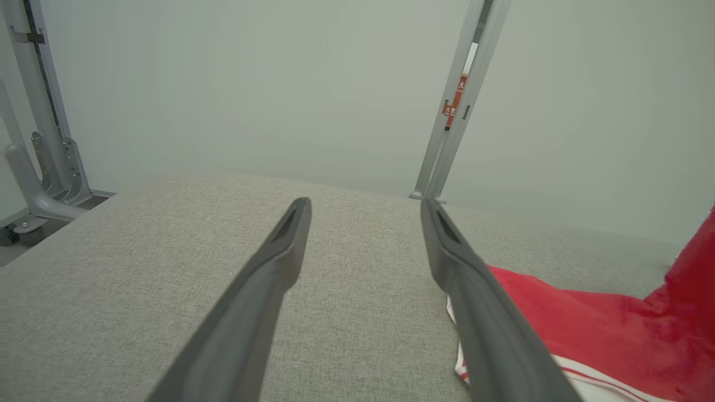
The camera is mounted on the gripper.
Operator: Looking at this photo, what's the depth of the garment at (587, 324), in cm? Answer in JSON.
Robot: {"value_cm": 25}
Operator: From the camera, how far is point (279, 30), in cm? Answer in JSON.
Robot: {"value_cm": 60}
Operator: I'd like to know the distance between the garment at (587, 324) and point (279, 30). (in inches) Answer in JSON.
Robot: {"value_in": 28}
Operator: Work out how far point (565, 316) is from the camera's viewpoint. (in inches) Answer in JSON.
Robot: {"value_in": 10}
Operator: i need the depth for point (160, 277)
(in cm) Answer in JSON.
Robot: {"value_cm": 24}
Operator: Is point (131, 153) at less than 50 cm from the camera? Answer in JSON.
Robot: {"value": false}
